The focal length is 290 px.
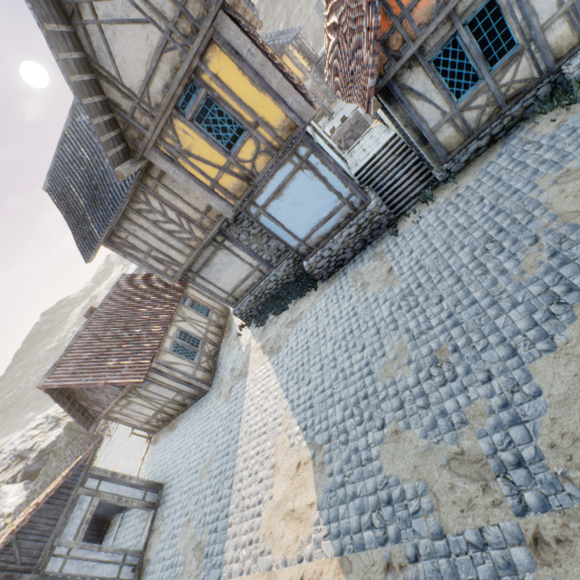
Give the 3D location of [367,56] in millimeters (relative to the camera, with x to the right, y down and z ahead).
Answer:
(1651, -4973, 6180)

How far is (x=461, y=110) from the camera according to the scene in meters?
7.42

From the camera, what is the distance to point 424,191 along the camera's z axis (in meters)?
8.73

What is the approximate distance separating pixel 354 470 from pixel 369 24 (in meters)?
9.02

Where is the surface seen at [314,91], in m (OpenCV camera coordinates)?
(2.17, -17.95, 26.17)

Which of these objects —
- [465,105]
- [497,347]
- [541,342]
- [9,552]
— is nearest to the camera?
[541,342]

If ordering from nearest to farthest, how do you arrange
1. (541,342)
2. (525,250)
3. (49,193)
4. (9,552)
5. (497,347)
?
(541,342)
(497,347)
(525,250)
(9,552)
(49,193)

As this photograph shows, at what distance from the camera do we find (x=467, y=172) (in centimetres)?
798

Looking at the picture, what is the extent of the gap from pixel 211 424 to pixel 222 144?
10.2 m

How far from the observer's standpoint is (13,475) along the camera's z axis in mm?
27625

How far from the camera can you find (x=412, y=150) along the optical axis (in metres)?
9.16

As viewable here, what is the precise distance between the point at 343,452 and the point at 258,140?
8190 mm

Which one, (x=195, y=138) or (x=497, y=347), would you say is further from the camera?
(x=195, y=138)

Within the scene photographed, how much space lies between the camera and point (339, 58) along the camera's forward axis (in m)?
9.62

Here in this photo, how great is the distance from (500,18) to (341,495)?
35.1 feet

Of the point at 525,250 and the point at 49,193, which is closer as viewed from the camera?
the point at 525,250

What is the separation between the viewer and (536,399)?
4.25m

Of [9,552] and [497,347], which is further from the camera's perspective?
[9,552]

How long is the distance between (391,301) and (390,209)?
355cm

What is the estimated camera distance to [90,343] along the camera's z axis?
13453mm

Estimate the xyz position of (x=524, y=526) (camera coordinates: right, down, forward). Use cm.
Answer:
(297, 301, 368)

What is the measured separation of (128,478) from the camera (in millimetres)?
11344

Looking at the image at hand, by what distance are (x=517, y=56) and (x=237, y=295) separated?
1180 centimetres
